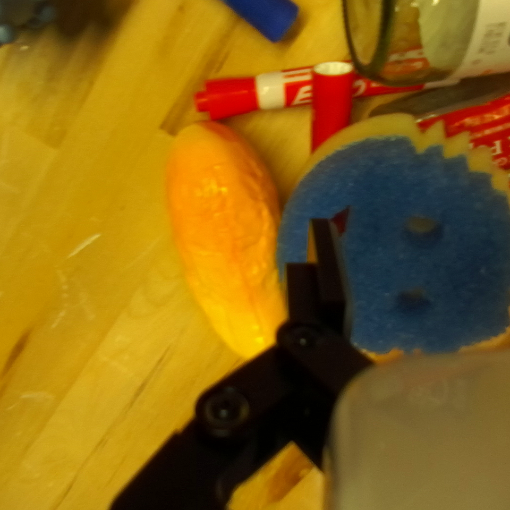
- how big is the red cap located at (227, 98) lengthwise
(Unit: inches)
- 1.1 in.
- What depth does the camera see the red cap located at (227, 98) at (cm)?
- 22.2 cm.
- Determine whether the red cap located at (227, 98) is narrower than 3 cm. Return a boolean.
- True
